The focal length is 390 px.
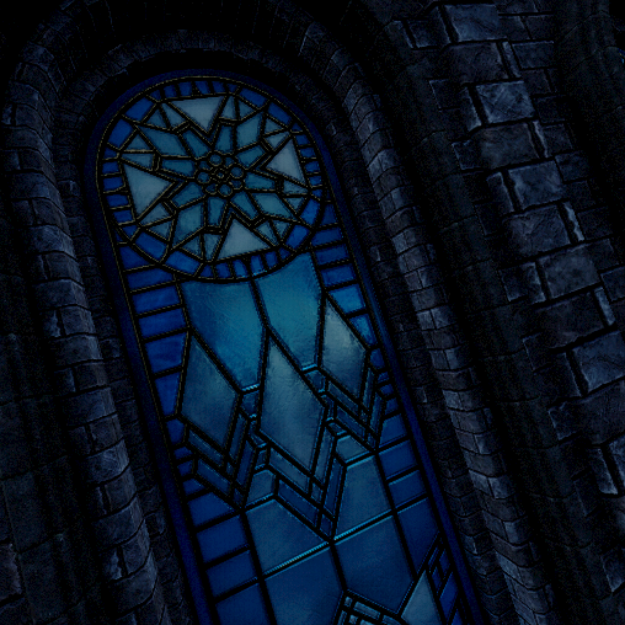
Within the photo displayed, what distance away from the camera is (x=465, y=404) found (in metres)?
1.77

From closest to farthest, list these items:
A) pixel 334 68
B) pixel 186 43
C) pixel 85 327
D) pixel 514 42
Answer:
pixel 85 327
pixel 334 68
pixel 186 43
pixel 514 42

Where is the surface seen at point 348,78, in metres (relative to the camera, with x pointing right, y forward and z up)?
(0.18, 1.86, 1.15)

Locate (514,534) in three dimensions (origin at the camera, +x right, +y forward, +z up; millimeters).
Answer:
(889, 1724, -967)

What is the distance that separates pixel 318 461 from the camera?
79.8 inches

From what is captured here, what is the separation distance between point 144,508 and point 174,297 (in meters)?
0.93

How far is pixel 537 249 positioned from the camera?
1941 millimetres

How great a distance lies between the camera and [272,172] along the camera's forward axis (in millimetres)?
2170

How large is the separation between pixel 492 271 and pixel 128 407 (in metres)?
1.67

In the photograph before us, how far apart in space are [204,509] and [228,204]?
1.49 metres

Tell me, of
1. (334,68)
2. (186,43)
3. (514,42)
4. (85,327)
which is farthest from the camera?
(514,42)

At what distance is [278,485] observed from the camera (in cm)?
197

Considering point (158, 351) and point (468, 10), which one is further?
point (468, 10)

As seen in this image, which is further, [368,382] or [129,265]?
[368,382]

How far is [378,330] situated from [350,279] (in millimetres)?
323

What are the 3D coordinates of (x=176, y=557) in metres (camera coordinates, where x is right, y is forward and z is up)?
(-0.59, 1.82, -1.07)

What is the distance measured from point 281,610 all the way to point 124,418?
1.14 m

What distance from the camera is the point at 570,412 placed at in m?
1.94

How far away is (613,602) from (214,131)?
2.79 meters

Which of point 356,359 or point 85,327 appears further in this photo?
point 356,359

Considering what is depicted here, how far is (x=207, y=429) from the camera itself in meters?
1.93

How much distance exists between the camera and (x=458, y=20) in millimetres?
2027

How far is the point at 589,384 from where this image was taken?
1.90 m
